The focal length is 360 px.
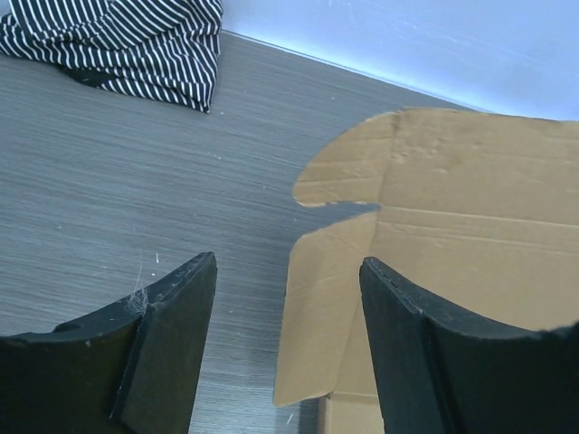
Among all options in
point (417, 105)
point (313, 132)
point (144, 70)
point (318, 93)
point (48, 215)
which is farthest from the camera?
point (417, 105)

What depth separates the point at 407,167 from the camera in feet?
0.600

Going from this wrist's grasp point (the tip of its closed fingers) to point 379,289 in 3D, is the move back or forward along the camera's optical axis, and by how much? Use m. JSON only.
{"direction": "back", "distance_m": 0.032}

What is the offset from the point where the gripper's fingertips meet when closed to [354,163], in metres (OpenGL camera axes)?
(0.034, 0.045, -0.028)

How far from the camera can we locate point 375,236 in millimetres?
204

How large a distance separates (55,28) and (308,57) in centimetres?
34.1

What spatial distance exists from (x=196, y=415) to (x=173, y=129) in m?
0.318

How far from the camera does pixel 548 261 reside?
0.214 metres

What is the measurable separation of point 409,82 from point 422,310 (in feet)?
1.962

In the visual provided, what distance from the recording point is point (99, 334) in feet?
0.214

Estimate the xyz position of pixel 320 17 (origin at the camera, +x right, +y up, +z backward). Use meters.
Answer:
(0.046, 0.302, -0.527)

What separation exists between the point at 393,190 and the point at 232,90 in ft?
1.200

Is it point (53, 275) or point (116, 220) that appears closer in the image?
point (53, 275)

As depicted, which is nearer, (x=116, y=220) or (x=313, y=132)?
(x=116, y=220)

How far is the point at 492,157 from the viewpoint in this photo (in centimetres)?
18.4

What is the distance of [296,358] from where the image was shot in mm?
245

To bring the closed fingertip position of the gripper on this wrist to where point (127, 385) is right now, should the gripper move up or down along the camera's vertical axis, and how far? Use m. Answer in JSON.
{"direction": "down", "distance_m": 0.017}

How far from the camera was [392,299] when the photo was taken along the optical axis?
4.05 inches

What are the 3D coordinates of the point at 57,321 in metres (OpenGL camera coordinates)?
(-0.211, -0.093, -0.317)

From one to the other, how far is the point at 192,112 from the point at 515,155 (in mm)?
379

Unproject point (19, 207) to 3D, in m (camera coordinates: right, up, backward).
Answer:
(-0.271, 0.011, -0.350)

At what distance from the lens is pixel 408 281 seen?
0.111 meters

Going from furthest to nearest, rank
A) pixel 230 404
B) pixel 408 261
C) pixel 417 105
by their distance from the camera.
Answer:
pixel 417 105 > pixel 230 404 > pixel 408 261

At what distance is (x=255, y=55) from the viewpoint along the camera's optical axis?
0.530 m

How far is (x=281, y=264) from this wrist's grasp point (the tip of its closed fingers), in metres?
0.251

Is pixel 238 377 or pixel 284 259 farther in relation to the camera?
pixel 284 259

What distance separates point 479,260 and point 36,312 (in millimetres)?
364
